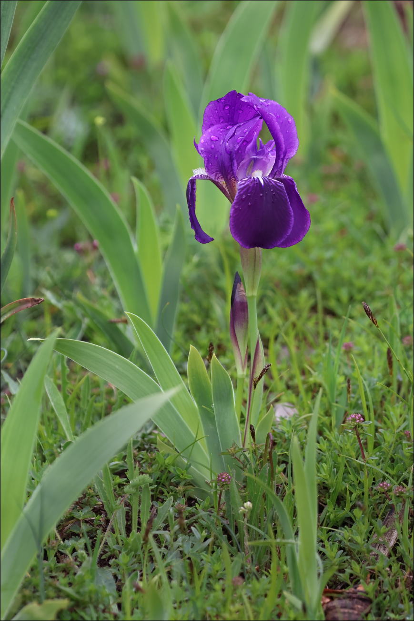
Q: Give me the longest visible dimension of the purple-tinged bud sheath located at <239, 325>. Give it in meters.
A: 0.054 meters
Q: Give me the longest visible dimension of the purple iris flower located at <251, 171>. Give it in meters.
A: 0.078 meters
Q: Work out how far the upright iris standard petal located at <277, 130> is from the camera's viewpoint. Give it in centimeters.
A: 36.7 centimeters
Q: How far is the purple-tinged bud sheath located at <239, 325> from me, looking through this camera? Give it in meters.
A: 0.400 meters
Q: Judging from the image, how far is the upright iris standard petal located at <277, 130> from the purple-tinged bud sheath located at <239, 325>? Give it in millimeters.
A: 101 millimeters
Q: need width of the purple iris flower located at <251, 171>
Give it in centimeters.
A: 5.5 centimeters
